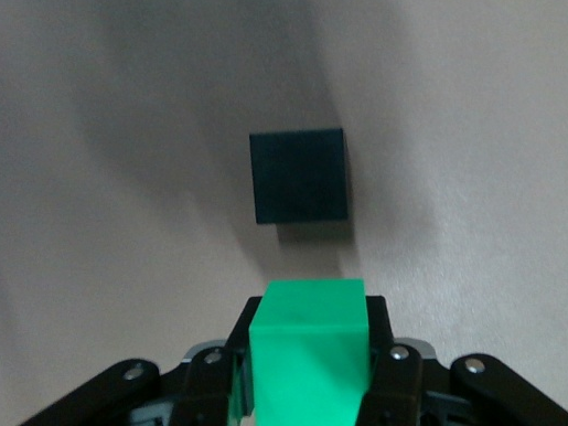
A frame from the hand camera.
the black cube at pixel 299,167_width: 3 centimetres
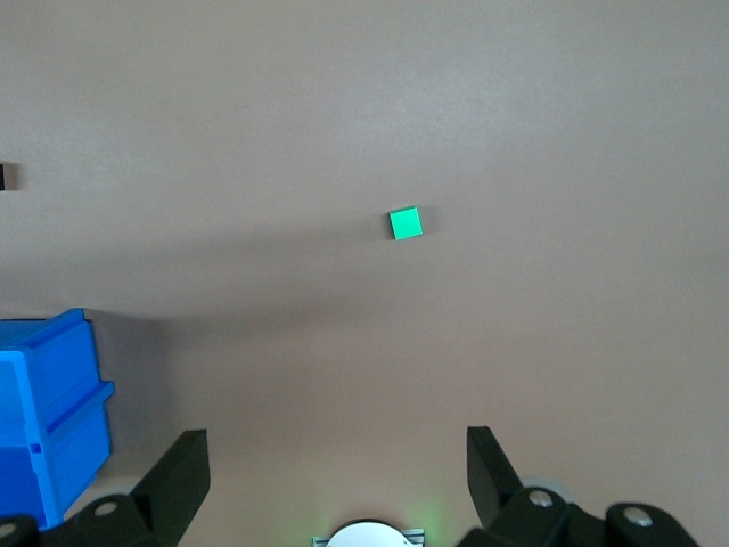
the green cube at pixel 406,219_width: 4 centimetres
